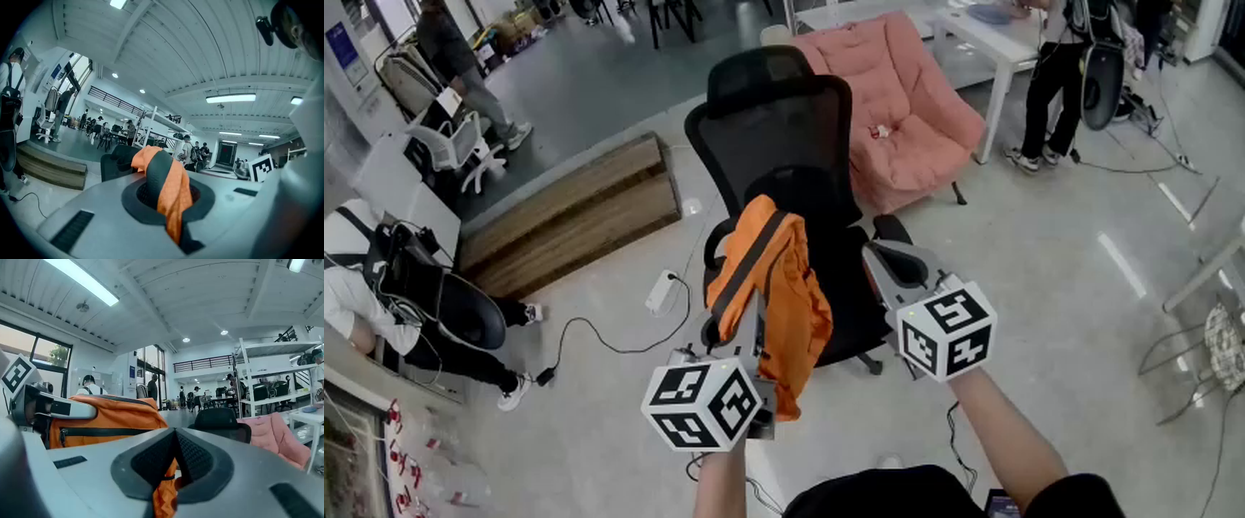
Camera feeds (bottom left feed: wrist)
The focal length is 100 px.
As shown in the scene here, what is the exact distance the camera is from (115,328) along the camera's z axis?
2106 mm

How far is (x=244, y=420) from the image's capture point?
103.3 centimetres

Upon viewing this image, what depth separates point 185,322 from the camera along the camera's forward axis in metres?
1.987

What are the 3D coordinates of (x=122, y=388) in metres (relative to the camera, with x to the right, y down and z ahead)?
(-1.293, 0.034, 3.307)

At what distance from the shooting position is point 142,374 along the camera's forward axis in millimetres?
4833

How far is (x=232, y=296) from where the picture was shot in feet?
3.503

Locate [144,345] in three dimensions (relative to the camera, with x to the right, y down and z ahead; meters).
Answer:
(-0.495, -1.156, 2.576)

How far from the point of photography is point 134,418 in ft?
0.708

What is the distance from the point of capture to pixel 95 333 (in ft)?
7.227

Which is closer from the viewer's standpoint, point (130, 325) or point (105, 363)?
point (130, 325)

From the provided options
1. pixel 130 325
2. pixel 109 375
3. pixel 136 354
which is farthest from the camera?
pixel 136 354

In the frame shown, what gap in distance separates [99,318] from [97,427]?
2467mm

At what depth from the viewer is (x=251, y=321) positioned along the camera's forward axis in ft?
4.562

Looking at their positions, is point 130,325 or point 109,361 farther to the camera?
point 109,361

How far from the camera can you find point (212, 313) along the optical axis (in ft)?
5.249

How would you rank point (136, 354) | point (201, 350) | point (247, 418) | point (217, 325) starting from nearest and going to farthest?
point (247, 418) → point (217, 325) → point (136, 354) → point (201, 350)

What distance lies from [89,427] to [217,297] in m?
2.215

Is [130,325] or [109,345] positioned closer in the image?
[130,325]

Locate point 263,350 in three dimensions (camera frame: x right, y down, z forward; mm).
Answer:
(1655, -600, 1110)

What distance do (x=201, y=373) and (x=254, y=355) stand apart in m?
4.038

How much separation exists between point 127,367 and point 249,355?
362.7 cm

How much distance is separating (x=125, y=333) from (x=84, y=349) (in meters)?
1.106

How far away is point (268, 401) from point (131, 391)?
3.715m
